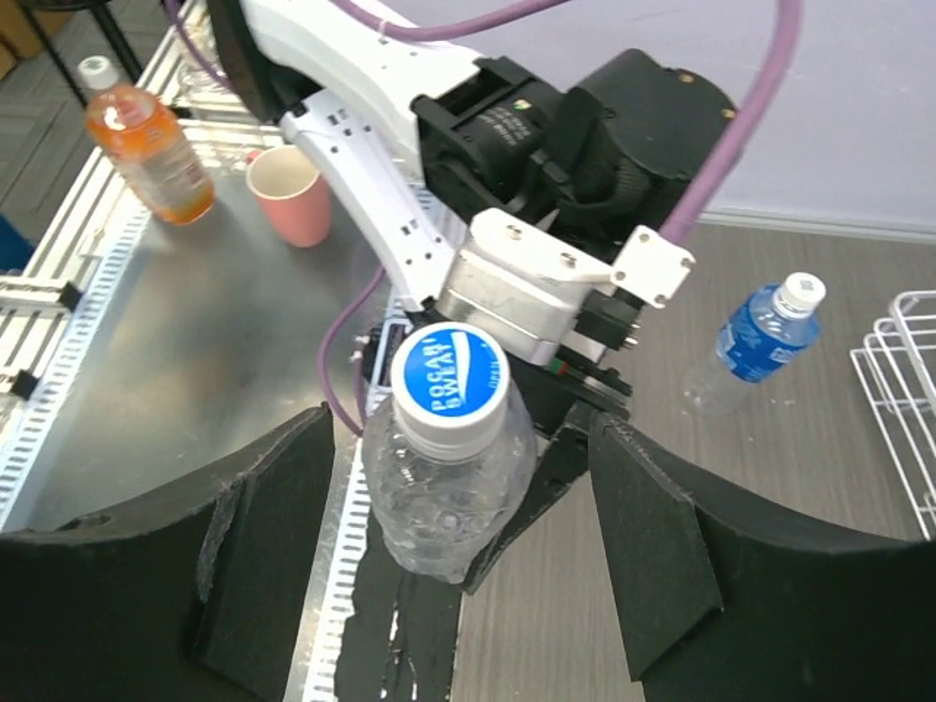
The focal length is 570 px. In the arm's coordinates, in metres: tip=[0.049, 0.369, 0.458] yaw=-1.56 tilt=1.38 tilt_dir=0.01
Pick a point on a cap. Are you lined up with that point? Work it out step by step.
Cap: at (451, 383)
Spot straight below the gripper: (459, 419)
Gap right in the picture ≈ -0.002 m
Gap up in the picture ≈ 0.004 m
Picture right, in the arm's axes = (cos(yaw), sin(yaw)) = (cos(-1.56), sin(-1.56)) = (0.011, -1.000)
Picture up, in the arm's axes = (-sin(yaw), cos(yaw)) = (1.000, 0.011)
Move = gap right × picture right + gap up × picture up = -0.002 × (0.011, -1.000) + 0.004 × (1.000, 0.011) = (0.004, 0.002) m
Target = tip + move = (0.049, 0.369) + (0.004, 0.002) = (0.053, 0.371) m
Distance to move = √(0.004² + 0.002²) = 0.004 m
Lined up (within 0.02 m)? 0.004 < 0.02, so yes
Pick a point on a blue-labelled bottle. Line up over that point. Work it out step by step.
Blue-labelled bottle: at (761, 341)
Spot straight below the gripper: (459, 419)
Gap right in the picture ≈ 0.249 m
Gap up in the picture ≈ 0.180 m
Picture right, in the arm's axes = (cos(yaw), sin(yaw)) = (cos(-1.56), sin(-1.56)) = (0.011, -1.000)
Picture up, in the arm's axes = (-sin(yaw), cos(yaw)) = (1.000, 0.011)
Move = gap right × picture right + gap up × picture up = 0.249 × (0.011, -1.000) + 0.180 × (1.000, 0.011) = (0.183, -0.247) m
Target = tip + move = (0.049, 0.369) + (0.183, -0.247) = (0.232, 0.122) m
Distance to move = √(0.183² + (-0.247)²) = 0.307 m
Lined up before the move (within 0.02 m)? 0.307 ≥ 0.02, so no
